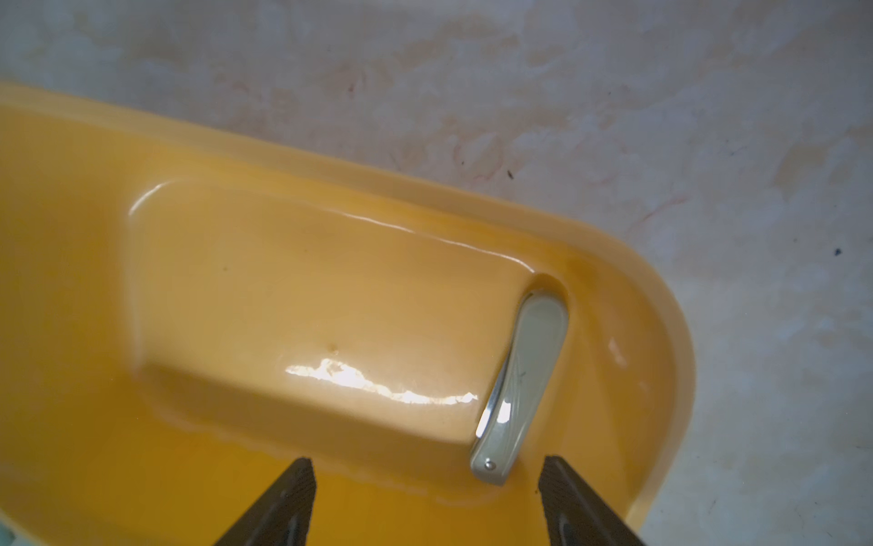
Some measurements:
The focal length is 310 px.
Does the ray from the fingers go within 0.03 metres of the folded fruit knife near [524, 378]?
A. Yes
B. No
B
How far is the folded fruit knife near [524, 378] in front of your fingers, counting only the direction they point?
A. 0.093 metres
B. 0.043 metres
B
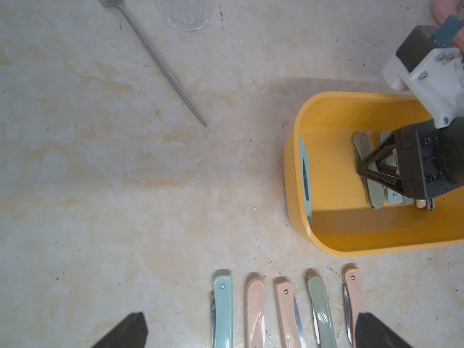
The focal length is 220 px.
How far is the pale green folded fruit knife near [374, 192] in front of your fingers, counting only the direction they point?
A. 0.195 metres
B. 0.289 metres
A
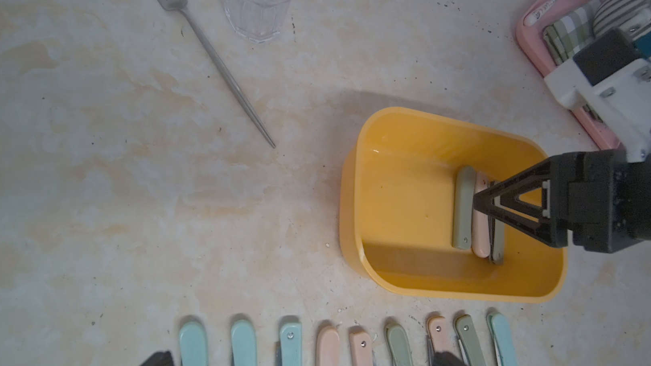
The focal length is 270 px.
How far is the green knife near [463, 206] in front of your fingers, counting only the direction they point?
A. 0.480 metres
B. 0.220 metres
B
